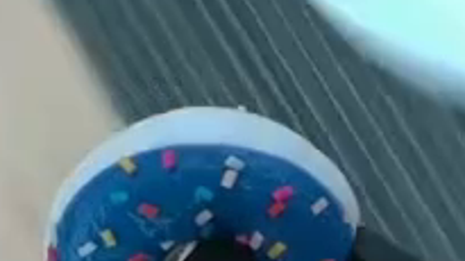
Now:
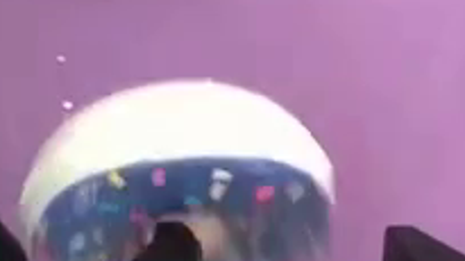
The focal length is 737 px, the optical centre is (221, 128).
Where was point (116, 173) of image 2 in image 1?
moved
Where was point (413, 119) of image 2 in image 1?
out of view
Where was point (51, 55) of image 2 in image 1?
out of view
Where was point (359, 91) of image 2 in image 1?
out of view
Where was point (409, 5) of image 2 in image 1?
out of view
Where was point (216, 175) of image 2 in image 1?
moved
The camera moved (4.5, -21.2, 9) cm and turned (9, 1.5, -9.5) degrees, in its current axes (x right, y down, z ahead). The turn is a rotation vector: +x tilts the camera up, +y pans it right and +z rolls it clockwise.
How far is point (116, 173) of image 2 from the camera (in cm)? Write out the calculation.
Same point in image 1: it moved, so can't triangulate
Depth ≈ 9.9 cm
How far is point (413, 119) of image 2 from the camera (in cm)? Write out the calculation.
Same point in image 1: out of view, so can't triangulate
Depth ≈ 14.5 cm
